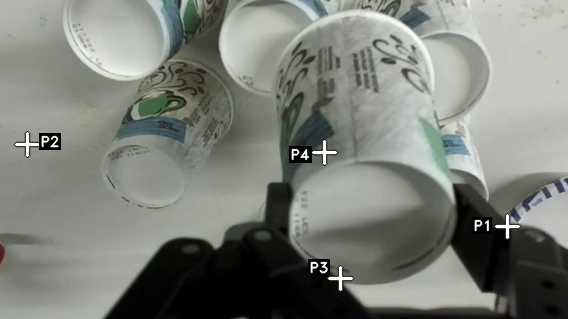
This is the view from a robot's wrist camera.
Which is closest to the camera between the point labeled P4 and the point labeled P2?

I'd say the point labeled P4.

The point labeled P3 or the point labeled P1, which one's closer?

The point labeled P1 is closer to the camera.

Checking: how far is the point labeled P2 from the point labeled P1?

approx 17.6 inches

